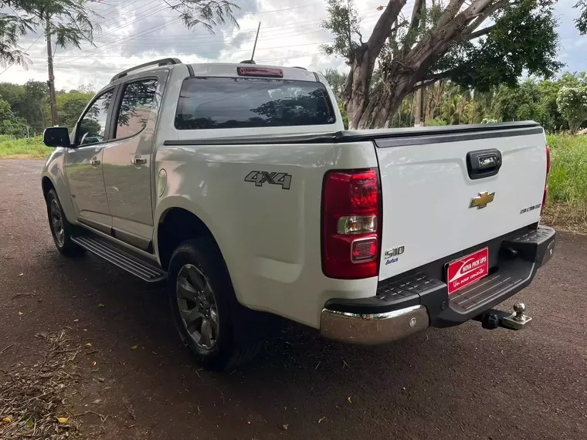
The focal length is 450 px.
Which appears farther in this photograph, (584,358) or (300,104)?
(300,104)

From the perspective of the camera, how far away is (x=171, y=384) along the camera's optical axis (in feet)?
9.36

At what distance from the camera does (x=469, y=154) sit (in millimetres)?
2379

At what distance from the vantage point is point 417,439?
233 cm

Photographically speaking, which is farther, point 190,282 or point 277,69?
point 277,69

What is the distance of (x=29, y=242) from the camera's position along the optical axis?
6.29 m

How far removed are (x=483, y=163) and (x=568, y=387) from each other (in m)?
1.49

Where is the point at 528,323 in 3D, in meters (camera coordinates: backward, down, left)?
(-2.62, 0.60, -1.37)

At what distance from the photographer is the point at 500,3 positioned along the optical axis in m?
15.1

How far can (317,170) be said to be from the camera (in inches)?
78.8

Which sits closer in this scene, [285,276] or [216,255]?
[285,276]

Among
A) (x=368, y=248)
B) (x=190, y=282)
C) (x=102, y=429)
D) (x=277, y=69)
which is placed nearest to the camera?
(x=368, y=248)

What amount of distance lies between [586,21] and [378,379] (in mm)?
13927

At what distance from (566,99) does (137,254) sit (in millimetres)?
24190

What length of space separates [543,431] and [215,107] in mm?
3031

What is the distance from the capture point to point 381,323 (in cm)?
201

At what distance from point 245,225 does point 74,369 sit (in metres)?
1.68

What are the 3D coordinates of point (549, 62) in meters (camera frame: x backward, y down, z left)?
(-16.05, -5.61, -9.09)

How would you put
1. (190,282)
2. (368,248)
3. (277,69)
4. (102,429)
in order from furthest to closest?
(277,69), (190,282), (102,429), (368,248)

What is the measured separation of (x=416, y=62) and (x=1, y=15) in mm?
13628

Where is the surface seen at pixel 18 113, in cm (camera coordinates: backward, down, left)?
(-6053, -1423, 3679)

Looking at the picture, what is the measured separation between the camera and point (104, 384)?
285cm

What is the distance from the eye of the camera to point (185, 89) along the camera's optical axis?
3434 mm
